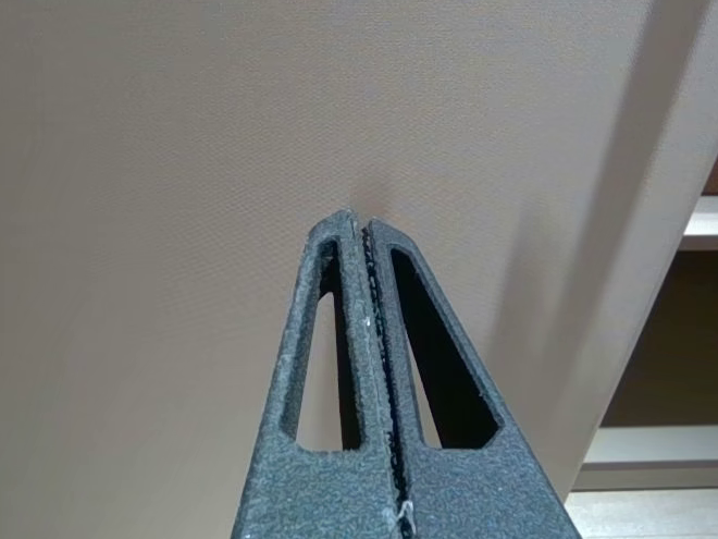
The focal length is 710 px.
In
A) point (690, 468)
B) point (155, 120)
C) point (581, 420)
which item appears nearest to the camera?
point (155, 120)

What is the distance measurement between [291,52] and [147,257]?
0.17 meters

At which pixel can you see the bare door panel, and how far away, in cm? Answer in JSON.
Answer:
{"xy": [34, 191], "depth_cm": 42.7}

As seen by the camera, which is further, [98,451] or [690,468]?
[690,468]

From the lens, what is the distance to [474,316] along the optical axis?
53.4 cm

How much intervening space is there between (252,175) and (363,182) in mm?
69

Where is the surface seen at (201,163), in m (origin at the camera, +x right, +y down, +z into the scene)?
(-0.097, -0.064, 0.426)

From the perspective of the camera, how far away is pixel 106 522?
2.241ft

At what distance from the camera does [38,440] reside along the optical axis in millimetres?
591

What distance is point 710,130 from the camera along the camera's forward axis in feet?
1.47

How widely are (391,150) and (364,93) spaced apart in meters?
0.04

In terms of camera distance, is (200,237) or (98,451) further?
(98,451)

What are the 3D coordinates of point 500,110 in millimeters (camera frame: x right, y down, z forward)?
(81, -93, 424)

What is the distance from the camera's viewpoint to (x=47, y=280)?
18.65 inches

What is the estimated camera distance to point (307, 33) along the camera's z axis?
14.96 inches

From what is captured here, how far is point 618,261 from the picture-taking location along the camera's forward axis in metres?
0.51

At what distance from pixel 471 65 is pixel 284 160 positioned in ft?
0.40

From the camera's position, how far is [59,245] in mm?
455
